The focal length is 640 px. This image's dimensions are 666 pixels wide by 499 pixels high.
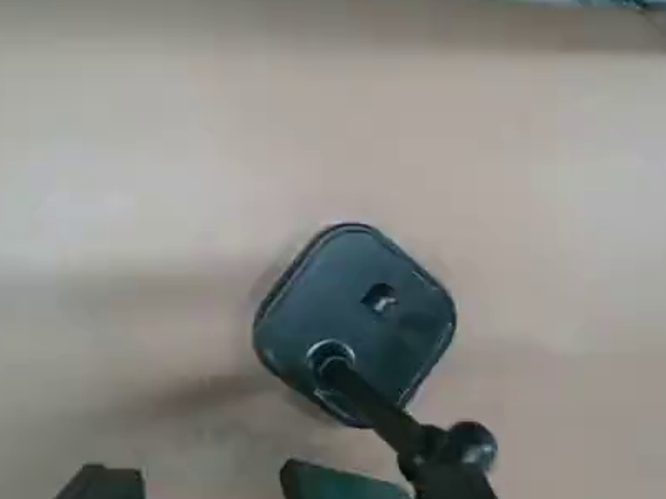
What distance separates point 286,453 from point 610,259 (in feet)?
0.992

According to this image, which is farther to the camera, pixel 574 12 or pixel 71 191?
pixel 574 12

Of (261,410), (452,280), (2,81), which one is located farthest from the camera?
(452,280)

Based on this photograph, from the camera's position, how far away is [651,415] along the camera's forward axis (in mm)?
535

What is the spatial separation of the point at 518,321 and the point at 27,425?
14.08 inches

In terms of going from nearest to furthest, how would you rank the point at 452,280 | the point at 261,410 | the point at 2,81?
the point at 2,81 < the point at 261,410 < the point at 452,280

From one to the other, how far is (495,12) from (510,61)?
3.8 centimetres

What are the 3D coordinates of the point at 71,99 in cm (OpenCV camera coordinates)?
(-16.5, -9.5, 40.4)

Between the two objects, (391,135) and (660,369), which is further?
(660,369)

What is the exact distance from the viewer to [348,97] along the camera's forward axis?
45.6 cm

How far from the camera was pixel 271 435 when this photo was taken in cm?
44.1

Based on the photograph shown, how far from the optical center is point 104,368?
1.344ft

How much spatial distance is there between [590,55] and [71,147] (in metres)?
0.396

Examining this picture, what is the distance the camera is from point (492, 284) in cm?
49.0

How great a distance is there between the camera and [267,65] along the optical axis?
1.441 feet

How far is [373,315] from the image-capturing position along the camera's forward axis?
44.4 centimetres

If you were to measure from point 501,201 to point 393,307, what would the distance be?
12.5 centimetres

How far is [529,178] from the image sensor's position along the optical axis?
498 mm

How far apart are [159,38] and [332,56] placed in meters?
0.117

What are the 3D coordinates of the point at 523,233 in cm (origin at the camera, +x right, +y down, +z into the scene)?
(14.7, -1.2, 49.7)

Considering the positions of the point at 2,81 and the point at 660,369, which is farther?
the point at 660,369

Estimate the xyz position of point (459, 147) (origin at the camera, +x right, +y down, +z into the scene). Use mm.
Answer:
(94, -76, 480)

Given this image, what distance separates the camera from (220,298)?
0.431 m
